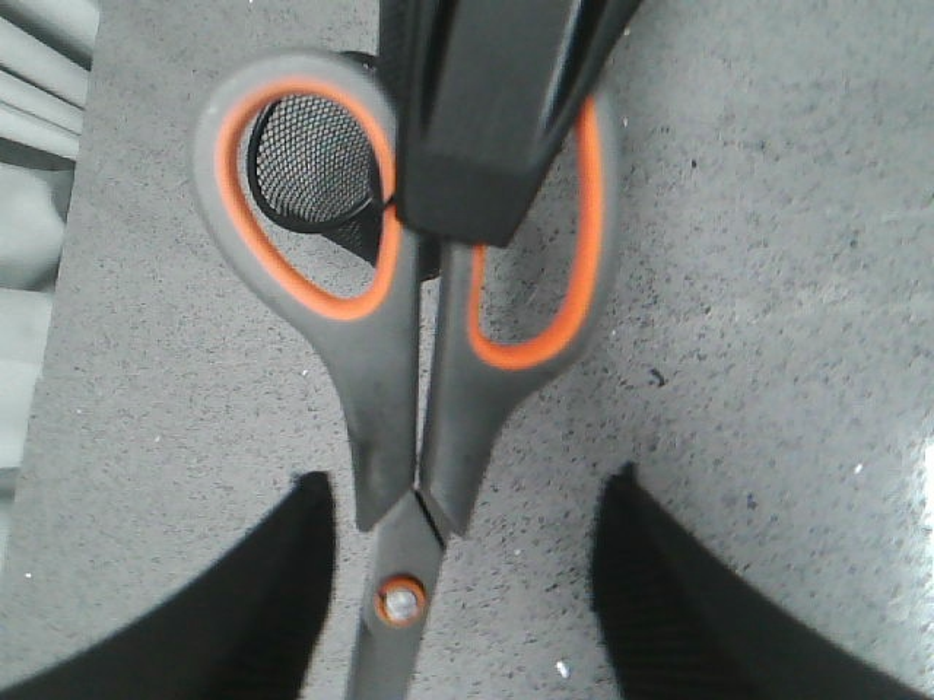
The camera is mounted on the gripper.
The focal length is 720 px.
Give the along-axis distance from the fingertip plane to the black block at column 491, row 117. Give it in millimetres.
The black block at column 491, row 117: 19 mm.
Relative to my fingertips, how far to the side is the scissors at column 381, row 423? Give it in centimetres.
Estimate: 1.5 cm to the left.
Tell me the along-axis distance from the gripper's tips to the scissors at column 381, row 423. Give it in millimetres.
Roughly 22 mm ahead of the tips.
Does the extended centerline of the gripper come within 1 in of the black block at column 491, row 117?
No
